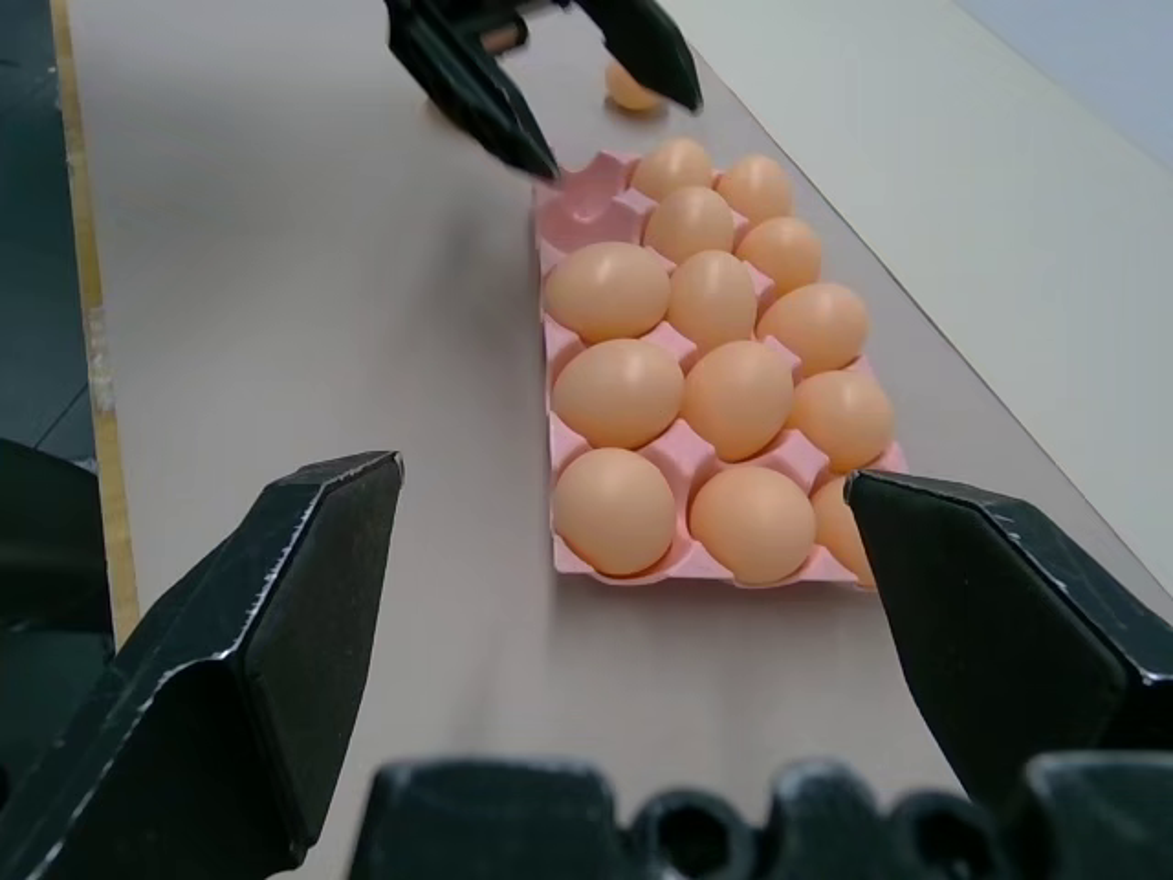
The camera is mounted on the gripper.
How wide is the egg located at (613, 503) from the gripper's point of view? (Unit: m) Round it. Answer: The egg located at (613, 503) is approximately 0.04 m in width.
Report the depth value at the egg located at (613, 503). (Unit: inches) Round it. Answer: From the viewpoint of this photo, the egg located at (613, 503) is 9 in away.
